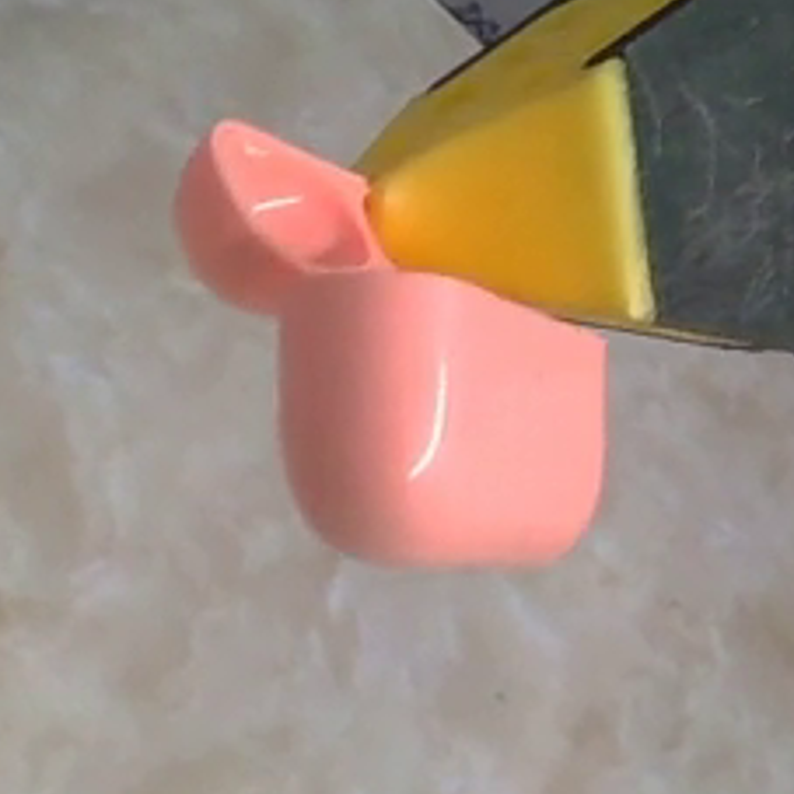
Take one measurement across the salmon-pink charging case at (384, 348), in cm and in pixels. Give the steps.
Actual size ≈ 2.9 cm
Edge pixels: (291, 488), (435, 273)
Size in the image = √((435 − 291)² + (488 − 273)²) = 259 px
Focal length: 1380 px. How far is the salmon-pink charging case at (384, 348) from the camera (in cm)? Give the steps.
Depth = focal length × actual size / size in the image = 1380 × 2.9 / 259 = 15.5 cm
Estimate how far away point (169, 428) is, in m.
0.441
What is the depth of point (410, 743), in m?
0.441
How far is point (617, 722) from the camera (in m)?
0.496
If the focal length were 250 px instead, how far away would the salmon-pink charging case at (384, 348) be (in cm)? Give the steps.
Depth = focal length × actual size / size in the image = 250 × 2.9 / 259 = 2.8 cm
